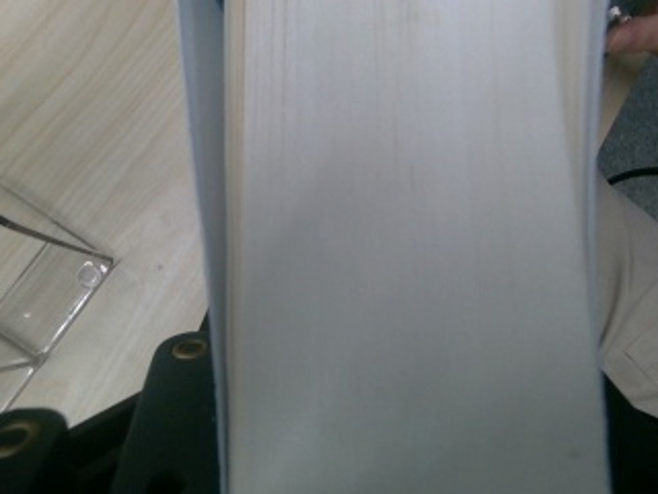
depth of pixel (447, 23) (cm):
6.3
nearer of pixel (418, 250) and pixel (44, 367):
pixel (418, 250)
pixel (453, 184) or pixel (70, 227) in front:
pixel (453, 184)
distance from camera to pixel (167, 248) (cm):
30.1
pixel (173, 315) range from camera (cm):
29.6
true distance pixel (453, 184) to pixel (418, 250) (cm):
1.0
